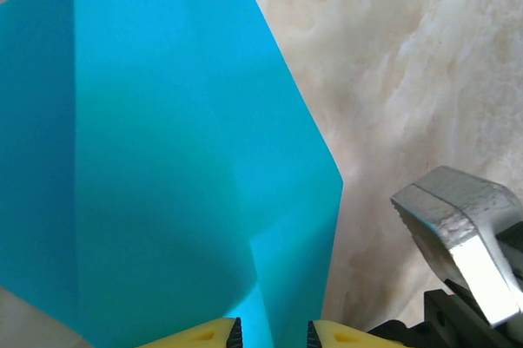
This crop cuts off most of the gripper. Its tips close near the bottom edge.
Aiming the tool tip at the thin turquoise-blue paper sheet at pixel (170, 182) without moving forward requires 2.9 centimeters to the left and 3.7 centimeters up.
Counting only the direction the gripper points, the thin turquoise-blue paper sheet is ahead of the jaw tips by 2.0 centimeters.
